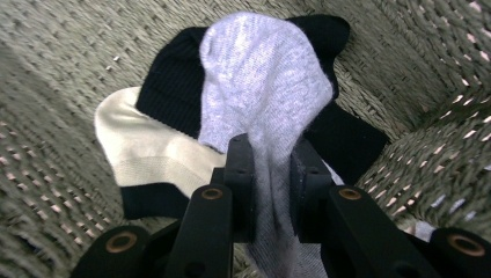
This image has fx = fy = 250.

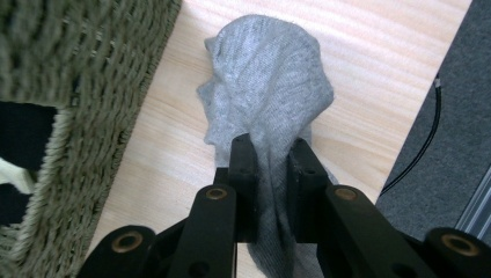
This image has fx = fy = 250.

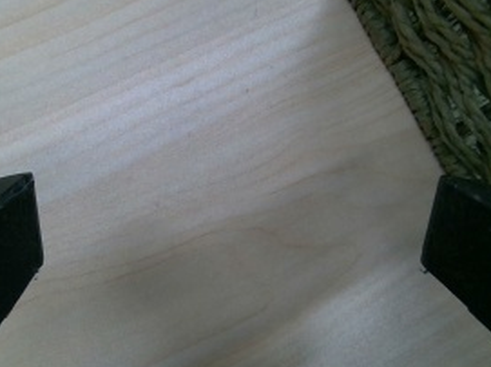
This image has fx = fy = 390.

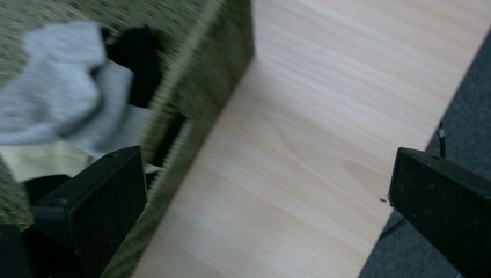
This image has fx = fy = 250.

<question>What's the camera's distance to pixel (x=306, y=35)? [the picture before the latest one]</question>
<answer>Somewhere near 14.1 cm.</answer>
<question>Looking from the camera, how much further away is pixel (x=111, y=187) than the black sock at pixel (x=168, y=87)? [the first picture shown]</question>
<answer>Just about 4.1 cm.</answer>
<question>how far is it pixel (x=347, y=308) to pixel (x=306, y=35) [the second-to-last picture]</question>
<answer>9.4 cm or so.</answer>
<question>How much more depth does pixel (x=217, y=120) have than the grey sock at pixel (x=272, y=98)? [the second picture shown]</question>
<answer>3.4 cm.</answer>
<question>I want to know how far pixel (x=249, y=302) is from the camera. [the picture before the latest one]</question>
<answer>It's roughly 12.9 cm from the lens.</answer>
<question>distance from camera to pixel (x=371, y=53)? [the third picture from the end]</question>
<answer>Somewhere near 17.0 cm.</answer>
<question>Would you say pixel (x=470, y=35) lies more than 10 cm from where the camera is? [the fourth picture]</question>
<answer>yes</answer>
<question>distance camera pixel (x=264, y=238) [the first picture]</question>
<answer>That's 8.9 cm.</answer>
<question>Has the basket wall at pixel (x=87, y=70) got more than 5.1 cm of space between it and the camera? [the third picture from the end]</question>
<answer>yes</answer>
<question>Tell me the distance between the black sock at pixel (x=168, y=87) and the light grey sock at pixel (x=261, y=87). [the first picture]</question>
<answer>Around 7.5 cm.</answer>
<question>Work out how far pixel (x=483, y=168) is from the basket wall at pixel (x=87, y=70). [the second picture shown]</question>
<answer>Approximately 106.2 cm.</answer>
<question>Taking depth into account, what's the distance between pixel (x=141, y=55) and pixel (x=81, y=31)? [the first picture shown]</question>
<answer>My estimate is 4.8 cm.</answer>
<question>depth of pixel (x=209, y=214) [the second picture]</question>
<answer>Depth: 6.5 cm.</answer>
